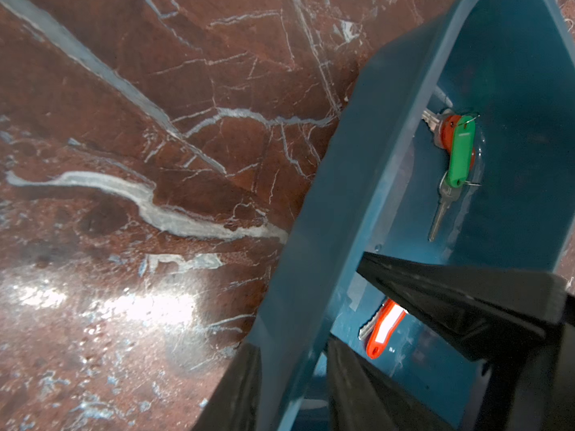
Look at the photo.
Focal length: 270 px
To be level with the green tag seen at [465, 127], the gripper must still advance 13.3cm.
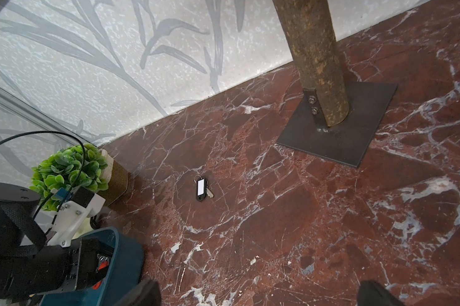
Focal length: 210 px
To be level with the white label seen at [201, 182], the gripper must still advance 29.1cm.
